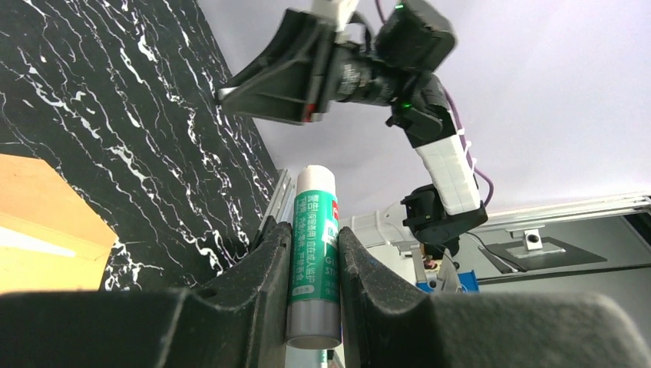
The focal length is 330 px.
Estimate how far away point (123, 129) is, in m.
0.448
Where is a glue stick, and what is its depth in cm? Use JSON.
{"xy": [312, 303], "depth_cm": 11.1}
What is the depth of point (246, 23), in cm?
73.9
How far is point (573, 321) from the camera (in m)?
0.032
